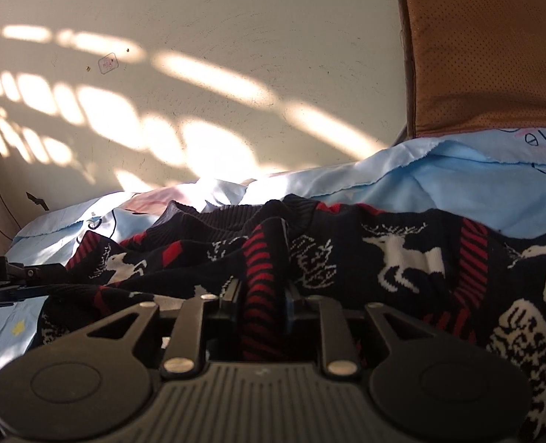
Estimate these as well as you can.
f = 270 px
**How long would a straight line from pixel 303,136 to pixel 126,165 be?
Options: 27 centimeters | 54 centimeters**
27 centimeters

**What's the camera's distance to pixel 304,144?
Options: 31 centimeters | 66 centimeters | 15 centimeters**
31 centimeters

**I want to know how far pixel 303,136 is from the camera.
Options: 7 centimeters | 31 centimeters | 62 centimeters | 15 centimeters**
31 centimeters

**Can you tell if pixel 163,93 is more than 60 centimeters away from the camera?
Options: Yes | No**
No

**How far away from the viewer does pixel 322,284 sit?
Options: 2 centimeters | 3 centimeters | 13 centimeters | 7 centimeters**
13 centimeters

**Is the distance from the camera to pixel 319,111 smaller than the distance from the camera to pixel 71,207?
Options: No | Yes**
Yes

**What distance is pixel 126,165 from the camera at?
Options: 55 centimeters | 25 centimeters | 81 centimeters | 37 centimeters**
37 centimeters

